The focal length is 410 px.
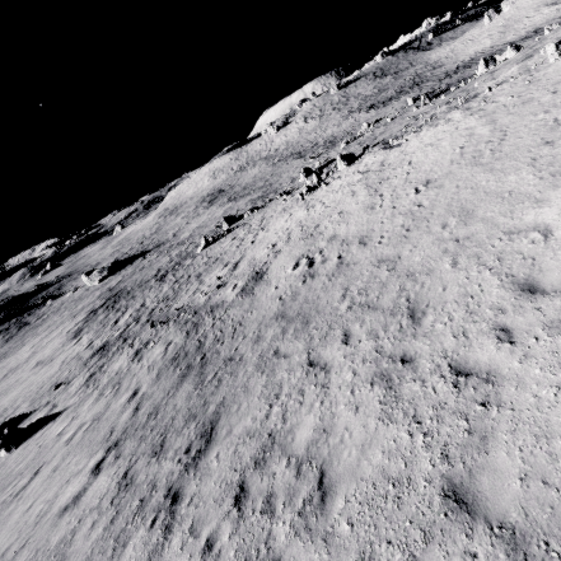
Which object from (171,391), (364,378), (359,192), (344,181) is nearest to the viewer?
(364,378)

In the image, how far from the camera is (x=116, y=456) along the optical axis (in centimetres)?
1315

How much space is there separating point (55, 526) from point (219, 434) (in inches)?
200

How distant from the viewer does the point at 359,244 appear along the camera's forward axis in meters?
15.0

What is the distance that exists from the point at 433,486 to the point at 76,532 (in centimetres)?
906

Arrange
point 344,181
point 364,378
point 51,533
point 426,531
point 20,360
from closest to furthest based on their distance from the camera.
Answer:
point 426,531, point 364,378, point 51,533, point 344,181, point 20,360

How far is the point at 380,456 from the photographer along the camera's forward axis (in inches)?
278

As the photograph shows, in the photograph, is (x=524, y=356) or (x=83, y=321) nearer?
(x=524, y=356)

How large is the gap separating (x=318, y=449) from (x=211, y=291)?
52.5ft

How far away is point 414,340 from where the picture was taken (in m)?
8.77

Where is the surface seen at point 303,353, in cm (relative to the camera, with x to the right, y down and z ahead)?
(67, 190, 1136)

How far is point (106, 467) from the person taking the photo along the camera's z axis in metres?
12.9

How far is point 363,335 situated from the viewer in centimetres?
1018

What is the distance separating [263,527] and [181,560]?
178cm

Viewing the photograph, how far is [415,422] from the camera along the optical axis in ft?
23.3

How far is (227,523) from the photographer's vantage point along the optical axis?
818 centimetres

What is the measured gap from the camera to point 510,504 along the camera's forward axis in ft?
17.1

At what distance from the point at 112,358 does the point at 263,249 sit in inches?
402

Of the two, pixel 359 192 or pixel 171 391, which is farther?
pixel 359 192

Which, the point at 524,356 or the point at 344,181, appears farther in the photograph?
the point at 344,181

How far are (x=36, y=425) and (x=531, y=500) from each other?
2239cm

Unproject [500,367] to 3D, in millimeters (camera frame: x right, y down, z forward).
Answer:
(3710, 1429, 6776)

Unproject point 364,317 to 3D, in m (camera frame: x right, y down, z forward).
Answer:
(2.25, 0.93, 10.79)
